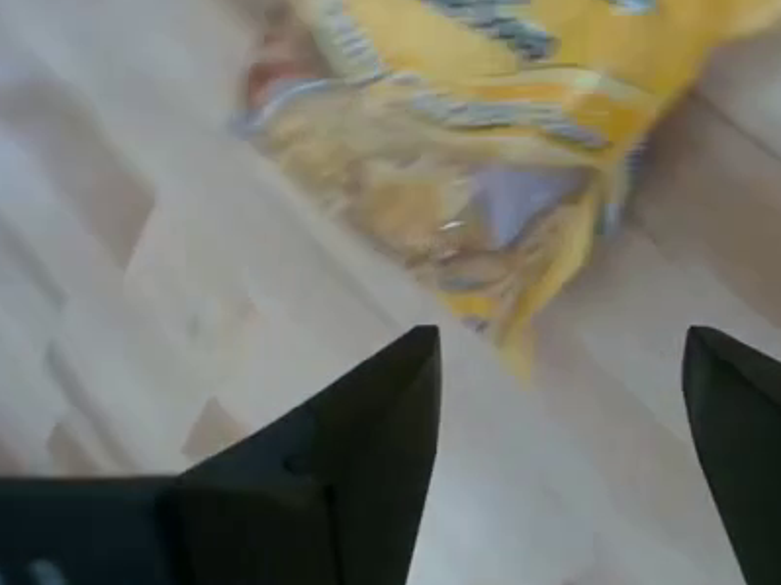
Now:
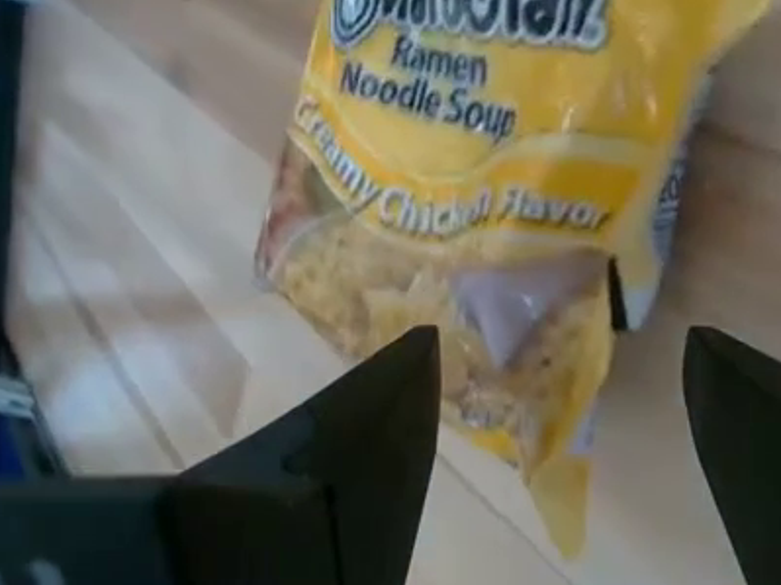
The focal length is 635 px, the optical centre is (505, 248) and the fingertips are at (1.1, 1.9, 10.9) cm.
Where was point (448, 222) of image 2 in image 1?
[463, 117]
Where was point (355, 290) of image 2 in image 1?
[354, 157]
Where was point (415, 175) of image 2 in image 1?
[432, 66]
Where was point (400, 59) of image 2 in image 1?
out of view
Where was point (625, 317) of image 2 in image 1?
[604, 226]
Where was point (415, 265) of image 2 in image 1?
[422, 147]
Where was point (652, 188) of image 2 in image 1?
[644, 129]
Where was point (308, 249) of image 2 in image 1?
[304, 109]
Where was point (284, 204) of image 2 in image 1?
[276, 59]
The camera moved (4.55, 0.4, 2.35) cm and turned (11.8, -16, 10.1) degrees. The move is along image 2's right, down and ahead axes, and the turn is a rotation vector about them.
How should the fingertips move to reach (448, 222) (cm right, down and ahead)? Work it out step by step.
Match in image 1: (463, 117)
Lens distortion: small
Corrected for the turn = (463, 117) rotated by (-11.8, 16, -10.1) degrees = (630, 242)
Shift in x = 630 − 448 = 182 px
Pixels from centre = 630 − 505 = 125 px
Depth = (focal length × move right − pixels from centre × move ahead) / shift = (635 × 4.55 − 125 × 2.35) / 182 = (2889.25 − 293.75) / 182 = 2595.5 / 182 = 14.3 cm
Right of the camera = (x − centre x) × depth / focal length = (448 − 505) × 14.3 / 635 = -1.3 cm
Down from the camera = (y − centre y) × depth / focal length = (222 − 248) × 14.3 / 635 = -0.6 cm
From the fingertips = (right, down, depth) − fingertips = (-1.3, -0.6, 14.3) − (1.1, 1.9, 10.9) = (-2.4, -2.5, 3.4) cm
Between the fingers? no
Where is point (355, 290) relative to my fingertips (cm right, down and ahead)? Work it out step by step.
Match in image 1: (354, 157)
Lens distortion: small
Corrected for the turn = (354, 157) rotated by (-11.8, 16, -10.1) degrees = (532, 301)
Shift in x = 532 − 355 = 177 px
Pixels from centre = 532 − 505 = 27 px
Depth = (focal length × move right − pixels from centre × move ahead) / shift = (635 × 4.55 − 27 × 2.35) / 177 = (2889.25 − 63.45) / 177 = 2825.8 / 177 = 16.0 cm
Right of the camera = (x − centre x) × depth / focal length = (355 − 505) × 16.0 / 635 = -3.8 cm
Down from the camera = (y − centre y) × depth / focal length = (290 − 248) × 16.0 / 635 = 1.1 cm
From the fingertips = (right, down, depth) − fingertips = (-3.8, 1.1, 16.0) − (1.1, 1.9, 10.9) = (-4.9, -0.8, 5.1) cm
Between the fingers? no
